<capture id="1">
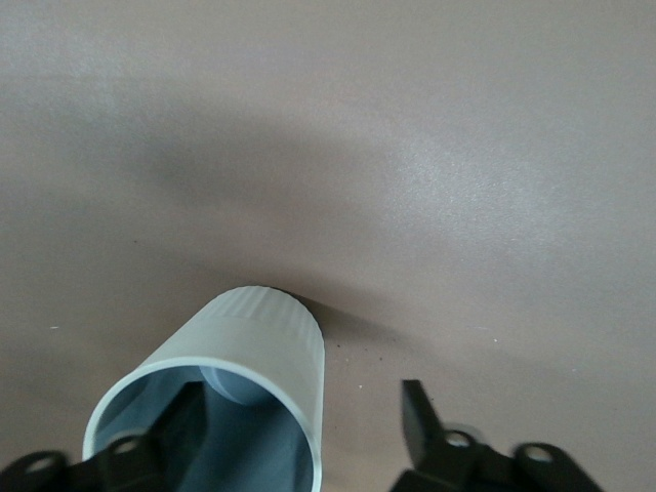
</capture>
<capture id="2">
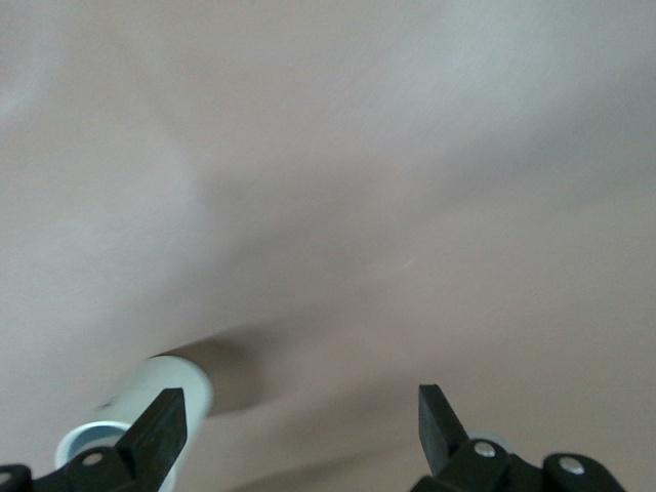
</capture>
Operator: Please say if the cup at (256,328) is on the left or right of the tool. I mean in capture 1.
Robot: Left
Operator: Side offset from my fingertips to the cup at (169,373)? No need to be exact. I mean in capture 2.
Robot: 13 cm to the left
